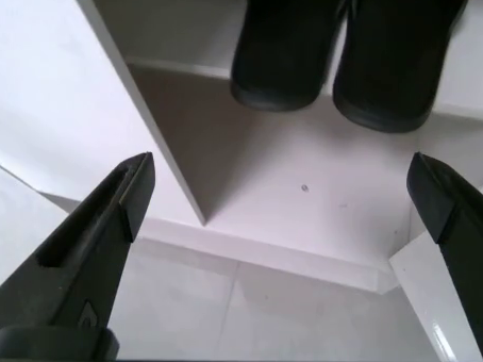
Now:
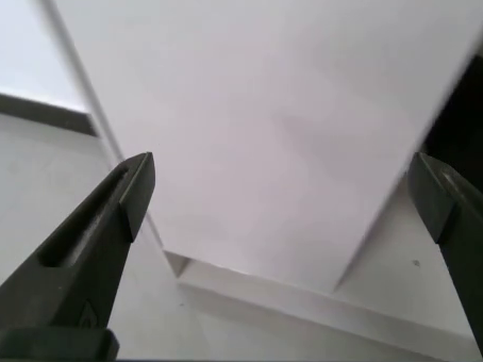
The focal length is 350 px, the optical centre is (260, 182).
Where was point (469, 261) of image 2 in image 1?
on the gripper
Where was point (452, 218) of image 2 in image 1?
on the gripper
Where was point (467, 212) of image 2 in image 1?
on the gripper
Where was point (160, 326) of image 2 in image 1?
hidden
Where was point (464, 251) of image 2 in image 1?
on the gripper
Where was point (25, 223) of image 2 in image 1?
out of view
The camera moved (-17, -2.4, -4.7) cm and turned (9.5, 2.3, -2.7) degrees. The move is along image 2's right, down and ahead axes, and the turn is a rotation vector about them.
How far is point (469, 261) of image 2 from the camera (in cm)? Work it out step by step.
Match in image 1: it moves with the camera, so can't triangulate
Depth by eye ≈ 9.2 cm
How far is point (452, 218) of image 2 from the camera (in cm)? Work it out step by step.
Match in image 1: it moves with the camera, so can't triangulate
Depth by eye ≈ 10.0 cm
